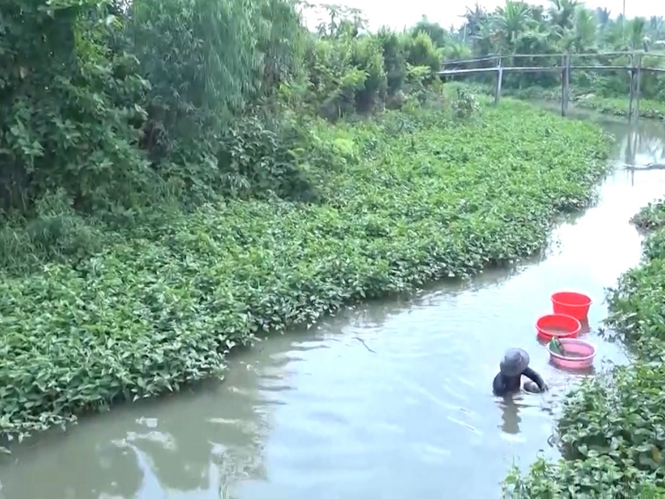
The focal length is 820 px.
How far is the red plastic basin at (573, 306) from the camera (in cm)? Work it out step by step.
Edges: (550, 296), (589, 309)
Real span ~ 36.4 cm
Span in the image = sqrt((589 - 550)**2 + (309 - 296)**2) = 41 px
Depth = focal length * real span / span in the image = 820 * 36.4 / 41 = 728.0 cm
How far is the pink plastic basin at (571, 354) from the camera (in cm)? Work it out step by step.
Edges: (548, 353), (595, 353)
Real span ~ 37.0 cm
Span in the image = 595 - 548 = 47 px
Depth = focal length * real span / span in the image = 820 * 37.0 / 47 = 645.5 cm
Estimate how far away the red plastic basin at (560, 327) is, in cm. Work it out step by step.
Edges: (535, 329), (580, 323)
Real span ~ 38.5 cm
Span in the image = sqrt((580 - 535)**2 + (329 - 323)**2) = 45 px
Depth = focal length * real span / span in the image = 820 * 38.5 / 45 = 701.6 cm
